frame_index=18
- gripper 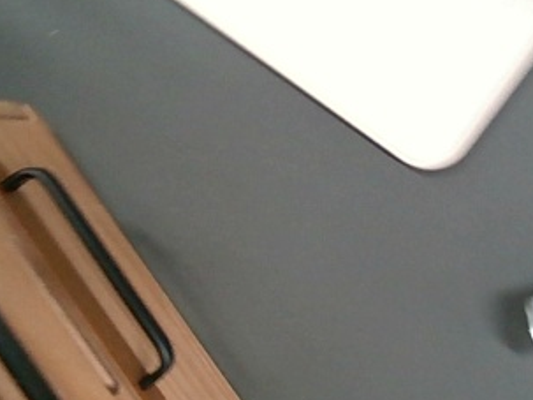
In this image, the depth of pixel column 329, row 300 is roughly 55.7 centimetres.
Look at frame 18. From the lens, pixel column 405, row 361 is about 54.9 centimetres away.
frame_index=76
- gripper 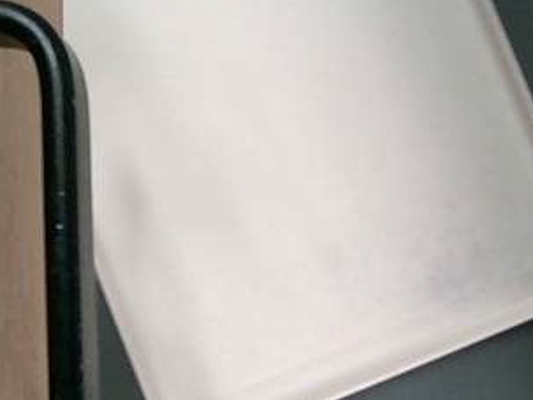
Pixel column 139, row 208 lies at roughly 39.7 centimetres from the camera.
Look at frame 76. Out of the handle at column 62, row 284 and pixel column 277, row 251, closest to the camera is the handle at column 62, row 284.
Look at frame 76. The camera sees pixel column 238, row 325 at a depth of 39.1 centimetres.
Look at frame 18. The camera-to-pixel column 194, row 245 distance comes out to 57.2 centimetres.
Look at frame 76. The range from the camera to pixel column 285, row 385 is 38.7 centimetres.
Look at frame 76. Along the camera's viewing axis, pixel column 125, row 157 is 40.0 centimetres out.
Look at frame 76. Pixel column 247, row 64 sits 40.0 centimetres from the camera.
